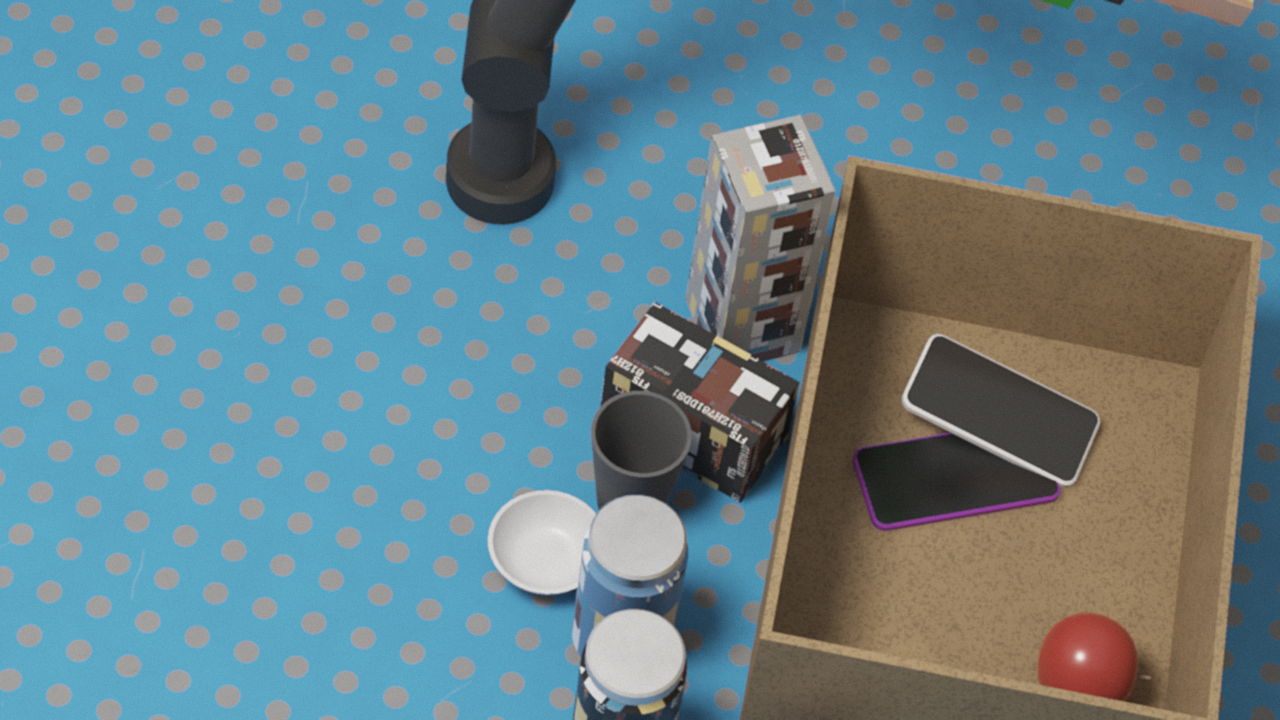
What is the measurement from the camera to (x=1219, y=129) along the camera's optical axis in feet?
8.398

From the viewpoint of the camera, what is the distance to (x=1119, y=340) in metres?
2.418

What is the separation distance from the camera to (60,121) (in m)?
2.474

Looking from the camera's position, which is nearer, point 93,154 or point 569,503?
point 569,503

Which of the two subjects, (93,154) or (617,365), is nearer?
(617,365)

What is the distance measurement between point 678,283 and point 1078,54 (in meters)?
0.405

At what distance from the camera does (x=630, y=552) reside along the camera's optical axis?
214.0 centimetres

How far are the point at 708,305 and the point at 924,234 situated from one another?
0.167m

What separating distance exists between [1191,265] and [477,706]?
605mm

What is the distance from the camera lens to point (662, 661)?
6.890 feet

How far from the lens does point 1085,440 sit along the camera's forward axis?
2372mm

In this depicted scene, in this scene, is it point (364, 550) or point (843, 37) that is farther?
point (843, 37)

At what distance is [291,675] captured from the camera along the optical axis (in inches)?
87.85

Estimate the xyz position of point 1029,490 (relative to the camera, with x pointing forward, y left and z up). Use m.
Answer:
(2.348, -0.284, -0.095)

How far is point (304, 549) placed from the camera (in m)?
2.286

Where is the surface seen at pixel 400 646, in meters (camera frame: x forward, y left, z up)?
(2.250, 0.168, -0.201)

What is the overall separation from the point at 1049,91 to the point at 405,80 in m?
0.513
